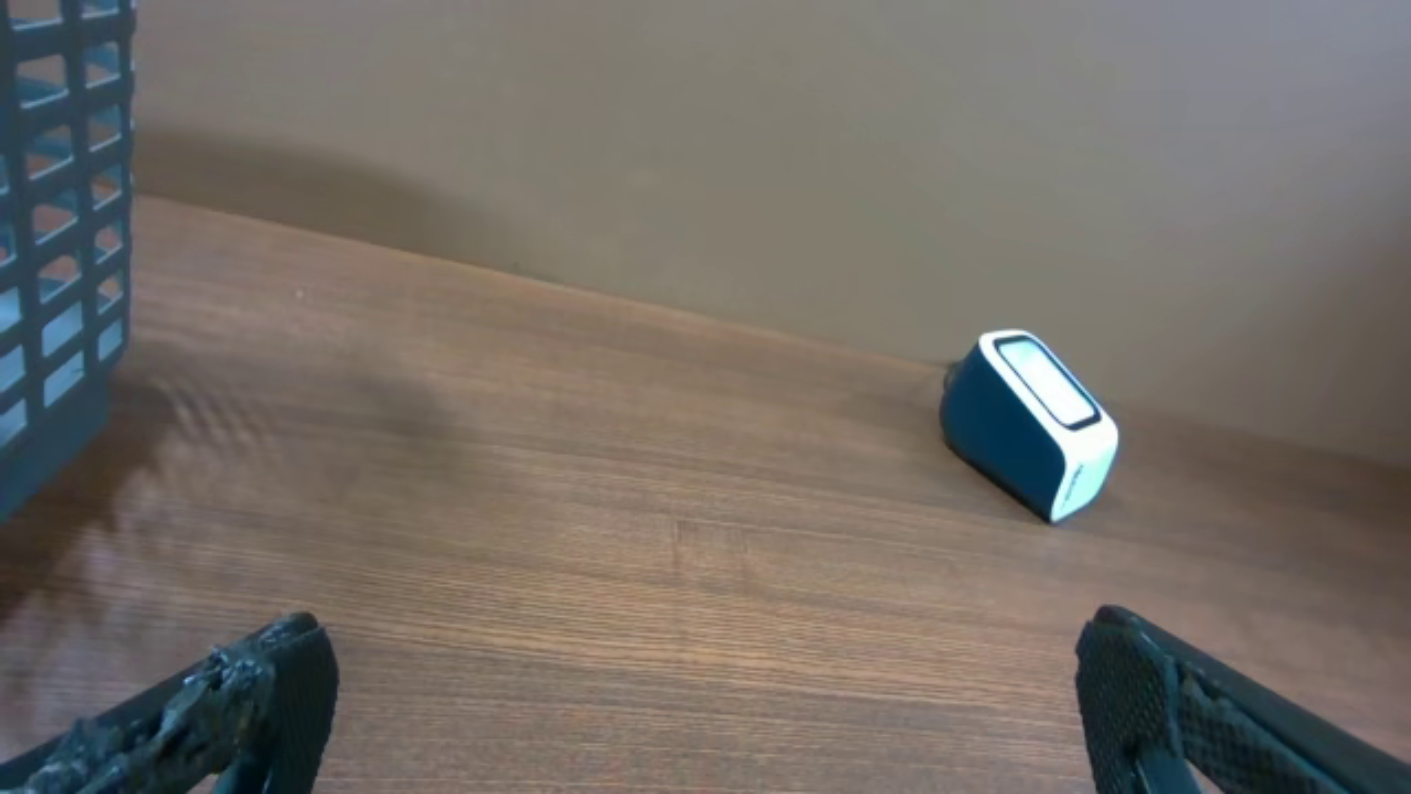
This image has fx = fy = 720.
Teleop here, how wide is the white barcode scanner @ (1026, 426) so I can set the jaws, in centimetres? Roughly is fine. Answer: It's about 13 centimetres across.
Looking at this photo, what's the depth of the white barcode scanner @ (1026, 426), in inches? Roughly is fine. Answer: 19 inches or so.
